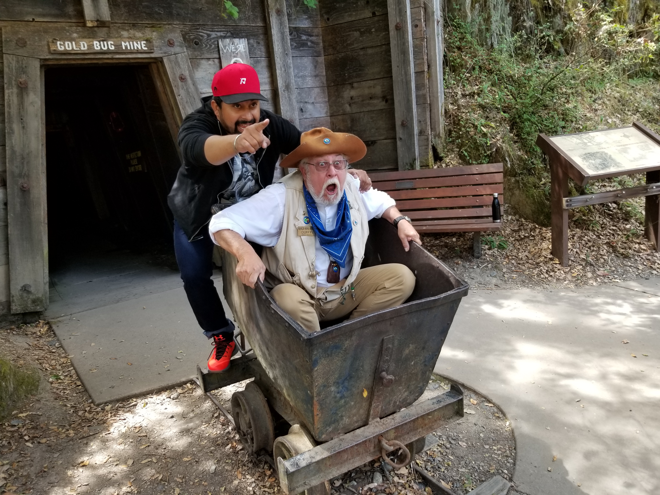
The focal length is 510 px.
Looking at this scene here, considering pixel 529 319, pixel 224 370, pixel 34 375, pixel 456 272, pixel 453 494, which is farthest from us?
pixel 456 272

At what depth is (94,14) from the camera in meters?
4.36

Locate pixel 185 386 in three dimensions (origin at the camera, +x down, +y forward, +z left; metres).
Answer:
(0.95, 3.52, 0.99)

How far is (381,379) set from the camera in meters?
2.15

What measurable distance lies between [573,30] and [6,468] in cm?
909

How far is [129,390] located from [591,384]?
2998 mm

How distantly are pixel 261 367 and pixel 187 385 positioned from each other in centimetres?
104

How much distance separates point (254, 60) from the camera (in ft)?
17.7

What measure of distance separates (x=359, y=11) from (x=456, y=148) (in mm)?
1993

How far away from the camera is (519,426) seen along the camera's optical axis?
9.39 feet

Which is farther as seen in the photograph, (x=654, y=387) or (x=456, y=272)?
(x=456, y=272)

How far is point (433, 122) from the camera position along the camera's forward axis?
6043 millimetres

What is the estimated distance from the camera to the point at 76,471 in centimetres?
269

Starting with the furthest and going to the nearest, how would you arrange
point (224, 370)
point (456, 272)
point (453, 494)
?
point (456, 272), point (224, 370), point (453, 494)

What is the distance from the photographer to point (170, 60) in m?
4.81

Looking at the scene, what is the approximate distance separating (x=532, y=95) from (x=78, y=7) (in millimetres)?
5426

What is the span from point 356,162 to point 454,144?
125cm

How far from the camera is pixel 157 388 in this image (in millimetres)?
3473

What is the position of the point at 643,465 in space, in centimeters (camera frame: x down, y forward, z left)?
(107, 252, -153)

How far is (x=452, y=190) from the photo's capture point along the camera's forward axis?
222 inches

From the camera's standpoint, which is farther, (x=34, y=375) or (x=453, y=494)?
(x=34, y=375)

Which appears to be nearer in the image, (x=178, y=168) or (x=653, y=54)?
(x=178, y=168)

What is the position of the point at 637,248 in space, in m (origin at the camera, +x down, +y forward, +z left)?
(0.01, 5.54, -3.31)
